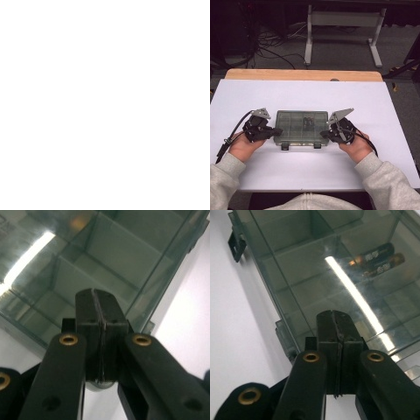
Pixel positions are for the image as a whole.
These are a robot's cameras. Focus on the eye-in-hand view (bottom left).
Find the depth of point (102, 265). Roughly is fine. ~7 in
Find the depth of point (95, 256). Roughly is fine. ~7 in
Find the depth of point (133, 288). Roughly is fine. ~7 in
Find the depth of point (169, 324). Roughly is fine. ~7 in
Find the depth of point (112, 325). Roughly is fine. ~3 in
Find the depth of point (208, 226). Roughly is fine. ~10 in
